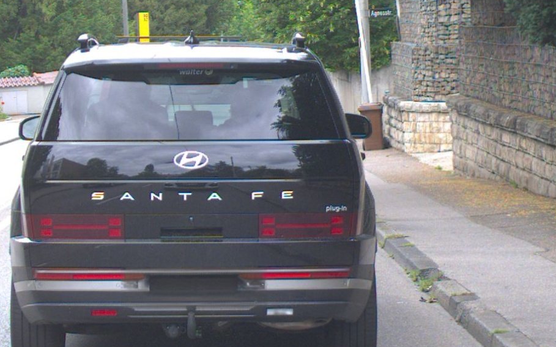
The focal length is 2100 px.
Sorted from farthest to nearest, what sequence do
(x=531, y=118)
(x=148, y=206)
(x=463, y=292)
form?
(x=531, y=118) > (x=463, y=292) > (x=148, y=206)

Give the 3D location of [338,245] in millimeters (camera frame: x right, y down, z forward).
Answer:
(284, 334, 9886)

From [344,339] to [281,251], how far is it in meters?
0.75

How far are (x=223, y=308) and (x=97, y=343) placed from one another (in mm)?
917

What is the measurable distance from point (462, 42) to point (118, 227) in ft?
90.7

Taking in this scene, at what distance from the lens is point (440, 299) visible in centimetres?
1482

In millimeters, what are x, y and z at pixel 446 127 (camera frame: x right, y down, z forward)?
(2978, -805, 37055)

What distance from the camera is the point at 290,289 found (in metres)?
9.86

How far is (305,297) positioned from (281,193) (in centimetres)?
50

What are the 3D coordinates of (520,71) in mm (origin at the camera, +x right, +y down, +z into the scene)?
(3040, -1280, 26353)

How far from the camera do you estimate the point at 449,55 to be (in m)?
37.1

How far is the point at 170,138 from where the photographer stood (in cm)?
1182

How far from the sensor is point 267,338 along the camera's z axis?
9.95 metres

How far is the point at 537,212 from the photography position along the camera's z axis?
69.3 feet

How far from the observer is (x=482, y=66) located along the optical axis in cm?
3024

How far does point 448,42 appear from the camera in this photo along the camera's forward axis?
1473 inches

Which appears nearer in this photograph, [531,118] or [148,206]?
[148,206]

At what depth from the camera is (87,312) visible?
390 inches

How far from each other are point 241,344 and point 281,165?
45.9 inches

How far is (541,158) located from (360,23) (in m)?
27.0

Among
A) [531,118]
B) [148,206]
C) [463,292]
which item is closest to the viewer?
[148,206]
